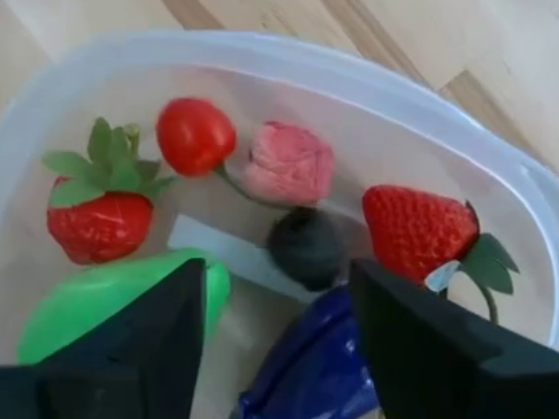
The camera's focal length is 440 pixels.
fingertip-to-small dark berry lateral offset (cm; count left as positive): -1
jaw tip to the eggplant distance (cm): 3
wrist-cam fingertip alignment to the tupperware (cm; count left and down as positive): -9, 0
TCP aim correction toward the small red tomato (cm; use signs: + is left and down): 2, -3
